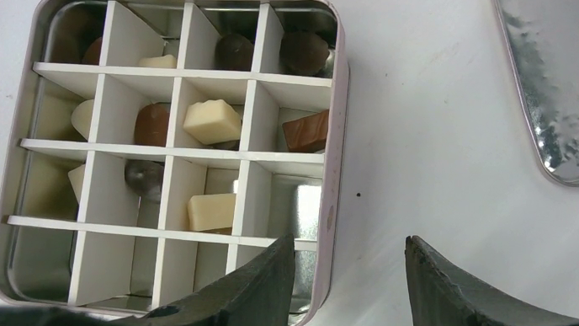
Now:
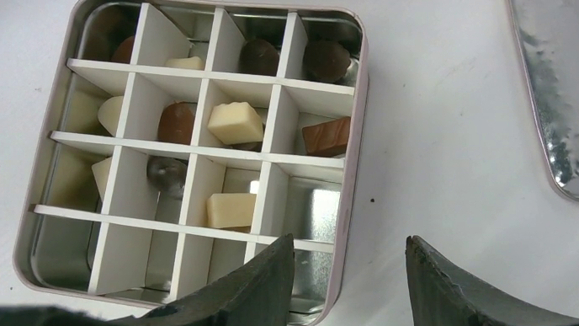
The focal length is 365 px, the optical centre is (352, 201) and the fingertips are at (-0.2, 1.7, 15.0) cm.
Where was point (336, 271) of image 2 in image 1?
[322, 269]
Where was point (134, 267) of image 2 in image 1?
[118, 274]
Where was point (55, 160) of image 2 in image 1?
[27, 169]
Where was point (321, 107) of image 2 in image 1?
[301, 101]
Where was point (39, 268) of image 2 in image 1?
[17, 280]
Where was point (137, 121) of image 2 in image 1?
[110, 124]
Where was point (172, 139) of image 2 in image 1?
[148, 141]
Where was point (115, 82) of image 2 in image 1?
[86, 84]
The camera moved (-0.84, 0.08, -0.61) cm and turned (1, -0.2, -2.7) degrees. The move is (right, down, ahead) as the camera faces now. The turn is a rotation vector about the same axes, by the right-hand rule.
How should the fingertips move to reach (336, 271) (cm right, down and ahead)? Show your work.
Match in image 1: (322, 269)
Lens distortion: small
Corrected for the turn = (322, 269) rotated by (-1, 0.2, 2.7) degrees = (320, 274)
Disparity in x = 320 - 336 = -16 px
Pixels from centre = 320 - 352 = -32 px
Depth = (focal length * move right - pixels from centre * move ahead) / disparity = (365 * (-0.84) - (-32) * (-0.61)) / (-16) = (-306.6 - 19.52) / (-16) = -326.12 / (-16) = 20.4 cm
Right of the camera = (x - centre x) * depth / focal length = (336 - 352) * 20.4 / 365 = -0.9 cm
Down from the camera = (y - centre y) * depth / focal length = (271 - 201) * 20.4 / 365 = 3.9 cm
From the fingertips = (right, down, depth) - fingertips = (-0.9, 3.9, 20.4) - (-0.2, 1.7, 15.0) = (-0.7, 2.2, 5.4) cm
If I closed now, would that point be between the fingertips? no
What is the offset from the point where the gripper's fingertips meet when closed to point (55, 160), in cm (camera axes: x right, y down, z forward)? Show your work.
Match in image 1: (27, 169)
Lens distortion: small
Corrected for the turn = (27, 169) rotated by (-1, 0.2, 2.7) degrees = (32, 160)
Disparity in x = 32 - 55 = -23 px
Pixels from centre = 32 - 352 = -320 px
Depth = (focal length * move right - pixels from centre * move ahead) / disparity = (365 * (-0.84) - (-320) * (-0.61)) / (-23) = (-306.6 - 195.2) / (-23) = -501.8 / (-23) = 21.8 cm
Right of the camera ~ -18.0 cm
Down from the camera ~ -2.5 cm
From the fingertips = (right, down, depth) - fingertips = (-18.0, -2.5, 21.8) - (-0.2, 1.7, 15.0) = (-17.8, -4.2, 6.8) cm
If I closed now, would that point be between the fingertips? no
